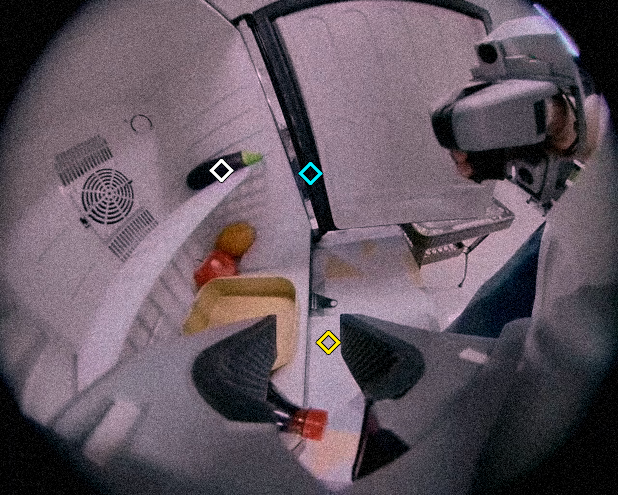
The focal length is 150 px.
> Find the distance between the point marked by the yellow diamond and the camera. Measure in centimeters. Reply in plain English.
20.6 cm or so.
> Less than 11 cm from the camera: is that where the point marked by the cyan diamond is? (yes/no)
no
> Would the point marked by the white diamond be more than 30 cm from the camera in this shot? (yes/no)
no
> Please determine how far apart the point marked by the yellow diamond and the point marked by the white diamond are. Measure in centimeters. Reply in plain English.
Looks like 34.1 cm.
